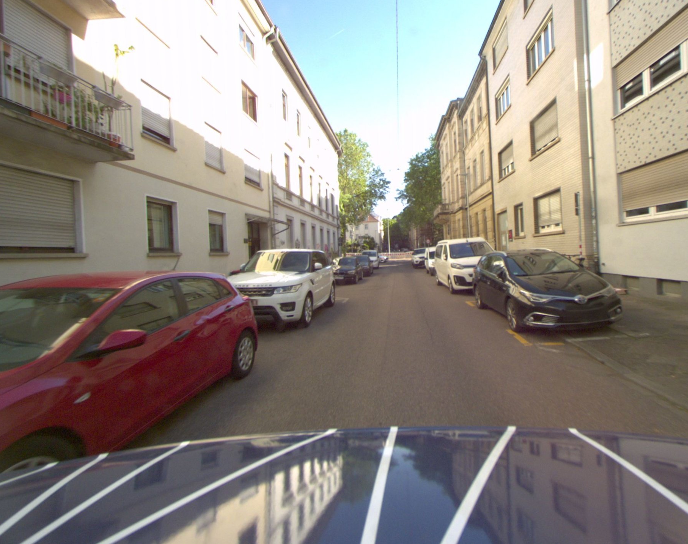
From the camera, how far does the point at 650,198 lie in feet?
23.2

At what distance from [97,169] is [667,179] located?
1213cm

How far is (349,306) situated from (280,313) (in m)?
4.19

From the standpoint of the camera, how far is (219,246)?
43.0 feet

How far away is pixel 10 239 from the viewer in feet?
21.4

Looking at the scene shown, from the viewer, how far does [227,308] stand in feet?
15.8

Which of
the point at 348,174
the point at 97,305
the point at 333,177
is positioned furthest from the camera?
the point at 348,174

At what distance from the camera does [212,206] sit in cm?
1221

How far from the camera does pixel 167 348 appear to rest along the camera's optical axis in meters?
3.54

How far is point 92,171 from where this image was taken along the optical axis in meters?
7.84

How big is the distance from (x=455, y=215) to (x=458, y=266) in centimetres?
2069

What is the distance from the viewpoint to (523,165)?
13.8m

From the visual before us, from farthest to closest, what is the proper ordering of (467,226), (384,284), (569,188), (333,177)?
(333,177) > (467,226) > (384,284) > (569,188)

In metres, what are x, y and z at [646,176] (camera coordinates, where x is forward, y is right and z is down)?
(7.15, 7.17, -2.24)

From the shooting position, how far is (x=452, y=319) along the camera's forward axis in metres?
8.09

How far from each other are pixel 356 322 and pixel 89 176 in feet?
20.6

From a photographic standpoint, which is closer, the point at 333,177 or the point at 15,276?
the point at 15,276

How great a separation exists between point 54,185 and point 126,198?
1549 millimetres

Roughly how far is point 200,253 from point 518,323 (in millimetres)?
9549

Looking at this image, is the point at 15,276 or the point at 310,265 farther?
the point at 310,265

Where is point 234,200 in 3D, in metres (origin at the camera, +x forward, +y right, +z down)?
(13.82, -4.00, -2.73)

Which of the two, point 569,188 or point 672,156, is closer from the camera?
point 672,156

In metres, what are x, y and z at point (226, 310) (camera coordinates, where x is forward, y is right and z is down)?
(4.72, -1.44, 0.47)
